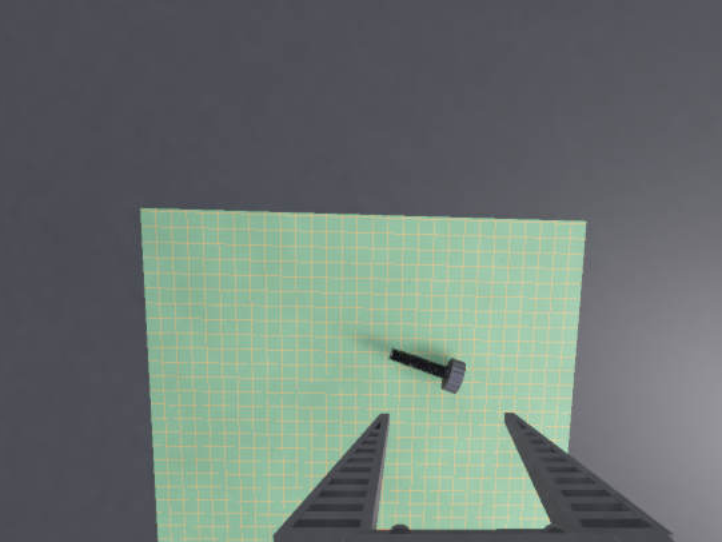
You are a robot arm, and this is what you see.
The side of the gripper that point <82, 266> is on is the left.
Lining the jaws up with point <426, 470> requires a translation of 0.6 centimeters left and 6.9 centimeters down.
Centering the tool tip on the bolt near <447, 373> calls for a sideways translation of 0.6 centimeters right.
